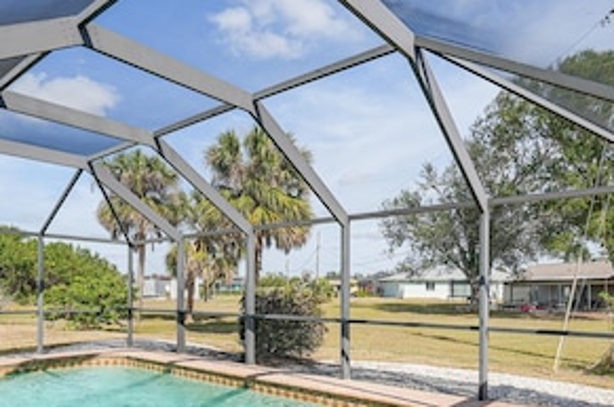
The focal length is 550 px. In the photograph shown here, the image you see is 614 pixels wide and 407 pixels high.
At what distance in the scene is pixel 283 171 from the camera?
58.4 ft

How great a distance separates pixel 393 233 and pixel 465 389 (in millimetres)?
16113

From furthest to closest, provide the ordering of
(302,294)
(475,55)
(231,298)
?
(231,298) > (302,294) > (475,55)

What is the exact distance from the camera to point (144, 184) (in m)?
21.6

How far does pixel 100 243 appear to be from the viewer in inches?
427

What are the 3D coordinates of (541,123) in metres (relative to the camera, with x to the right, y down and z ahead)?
(7.24, -2.29, 18.04)

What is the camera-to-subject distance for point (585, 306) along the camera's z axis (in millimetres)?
28391

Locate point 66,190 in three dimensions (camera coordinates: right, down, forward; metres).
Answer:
(-4.39, -0.16, 9.89)

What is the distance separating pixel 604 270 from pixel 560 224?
11.0 meters

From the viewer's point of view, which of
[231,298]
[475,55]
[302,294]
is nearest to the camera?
[475,55]

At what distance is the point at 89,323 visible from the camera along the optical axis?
1743 centimetres

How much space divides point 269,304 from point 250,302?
1643 mm

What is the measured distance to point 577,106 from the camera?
569cm

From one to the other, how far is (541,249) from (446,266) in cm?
370

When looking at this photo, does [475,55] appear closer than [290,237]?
Yes

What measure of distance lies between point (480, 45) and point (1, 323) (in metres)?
19.1

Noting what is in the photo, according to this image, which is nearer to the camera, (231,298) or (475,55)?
(475,55)

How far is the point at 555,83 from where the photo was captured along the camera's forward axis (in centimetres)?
491

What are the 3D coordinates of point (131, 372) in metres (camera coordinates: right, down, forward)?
(-3.28, 3.17, 9.61)

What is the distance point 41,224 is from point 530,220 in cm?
1538

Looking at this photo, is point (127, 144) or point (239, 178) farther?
point (239, 178)

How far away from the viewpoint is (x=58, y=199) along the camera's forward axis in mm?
10019

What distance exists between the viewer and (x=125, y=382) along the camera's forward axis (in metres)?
8.84
